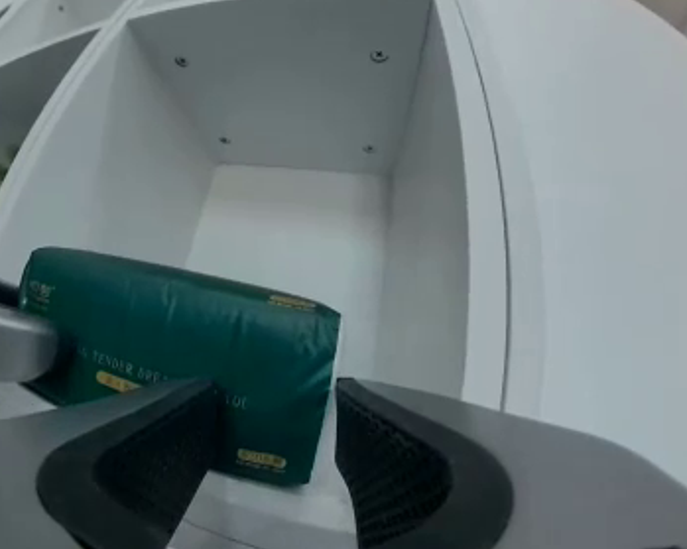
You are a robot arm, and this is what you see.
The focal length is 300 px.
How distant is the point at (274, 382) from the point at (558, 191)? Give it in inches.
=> About 17.9 inches.
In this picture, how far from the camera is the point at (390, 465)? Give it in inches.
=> About 3.0 inches.
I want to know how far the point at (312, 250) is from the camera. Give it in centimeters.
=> About 37.6 centimeters.
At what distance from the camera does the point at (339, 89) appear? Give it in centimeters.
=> About 25.8 centimeters.
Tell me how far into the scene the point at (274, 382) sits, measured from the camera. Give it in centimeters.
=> About 10.4 centimeters.
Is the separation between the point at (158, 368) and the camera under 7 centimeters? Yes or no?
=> No.
